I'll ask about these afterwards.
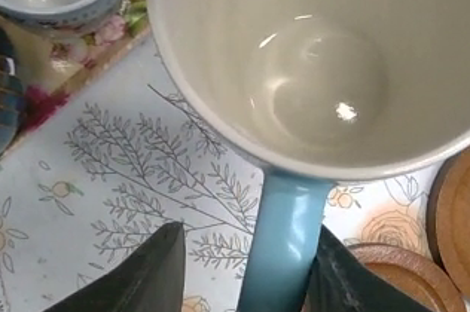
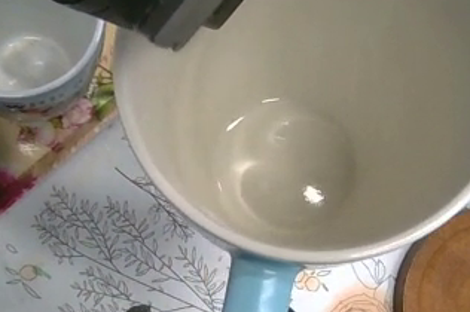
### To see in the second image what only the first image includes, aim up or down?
down

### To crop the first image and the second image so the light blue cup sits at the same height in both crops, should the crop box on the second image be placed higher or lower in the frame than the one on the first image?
lower

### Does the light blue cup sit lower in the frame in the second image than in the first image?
yes

